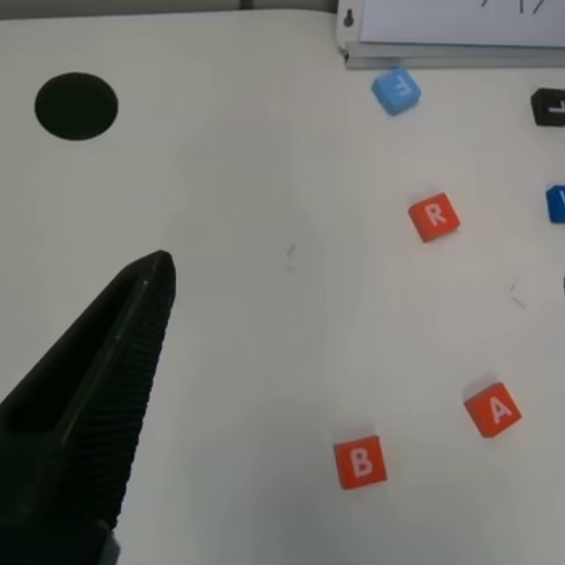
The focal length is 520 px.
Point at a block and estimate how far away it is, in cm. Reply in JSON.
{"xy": [359, 454], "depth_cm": 35.0}
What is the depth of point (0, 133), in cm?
37.4
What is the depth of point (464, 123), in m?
0.46
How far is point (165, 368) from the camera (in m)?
0.35
